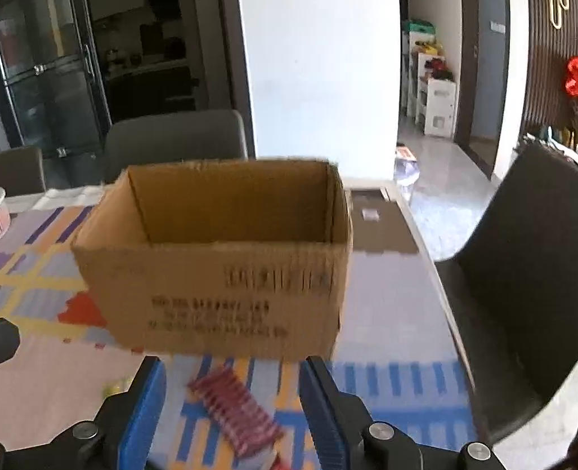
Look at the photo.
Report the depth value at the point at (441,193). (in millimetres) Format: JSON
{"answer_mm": 2273}
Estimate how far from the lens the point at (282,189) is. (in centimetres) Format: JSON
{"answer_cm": 38}
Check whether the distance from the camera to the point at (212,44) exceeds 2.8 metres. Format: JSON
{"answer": false}
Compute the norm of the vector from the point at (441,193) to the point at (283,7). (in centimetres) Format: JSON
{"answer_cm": 167}
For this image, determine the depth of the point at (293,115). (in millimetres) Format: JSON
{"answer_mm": 1360}
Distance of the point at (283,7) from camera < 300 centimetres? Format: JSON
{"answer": true}
